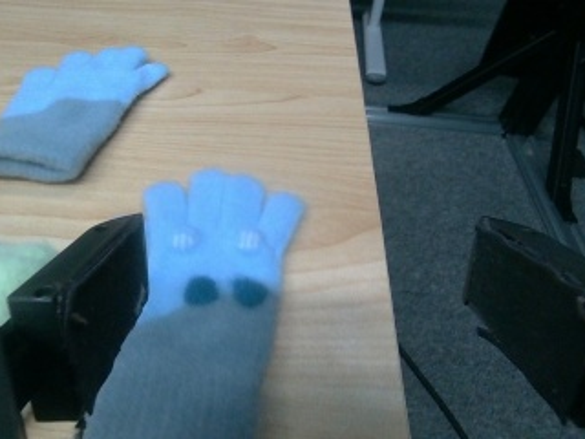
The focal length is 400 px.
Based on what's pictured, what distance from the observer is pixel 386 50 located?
1.453 m

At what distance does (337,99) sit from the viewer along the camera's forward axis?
0.851 ft

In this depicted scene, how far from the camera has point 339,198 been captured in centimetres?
20.4

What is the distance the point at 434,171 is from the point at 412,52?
59.6cm

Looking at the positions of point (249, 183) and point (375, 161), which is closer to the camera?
point (249, 183)

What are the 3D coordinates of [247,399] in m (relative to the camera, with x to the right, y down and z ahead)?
(-0.015, 0.059, 0.129)

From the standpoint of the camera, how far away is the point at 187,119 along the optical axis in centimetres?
23.6

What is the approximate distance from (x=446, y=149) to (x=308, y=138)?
104.0cm

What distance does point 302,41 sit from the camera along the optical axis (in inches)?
12.07

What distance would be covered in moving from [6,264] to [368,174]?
17.0 cm

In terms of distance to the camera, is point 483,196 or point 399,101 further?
point 399,101

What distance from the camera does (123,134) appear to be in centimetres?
22.3

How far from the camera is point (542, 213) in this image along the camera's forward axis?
40.17 inches

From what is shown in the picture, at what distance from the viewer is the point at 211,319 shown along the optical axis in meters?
0.144

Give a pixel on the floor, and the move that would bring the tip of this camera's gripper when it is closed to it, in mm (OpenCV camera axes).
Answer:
[474,183], offset (479, -101, 973)

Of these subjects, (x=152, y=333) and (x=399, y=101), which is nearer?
(x=152, y=333)

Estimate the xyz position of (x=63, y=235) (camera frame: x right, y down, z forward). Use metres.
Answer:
(-0.106, 0.007, 0.177)

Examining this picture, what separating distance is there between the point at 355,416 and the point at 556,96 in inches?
48.31
